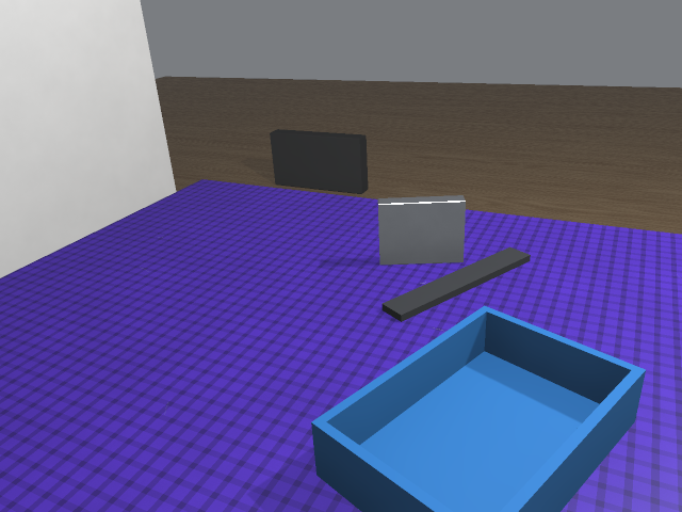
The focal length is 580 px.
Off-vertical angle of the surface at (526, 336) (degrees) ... 0
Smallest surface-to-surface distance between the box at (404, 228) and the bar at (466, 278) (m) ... 0.018
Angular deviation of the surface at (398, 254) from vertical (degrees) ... 0
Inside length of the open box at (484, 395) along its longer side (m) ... 0.172
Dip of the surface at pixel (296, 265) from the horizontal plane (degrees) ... 0
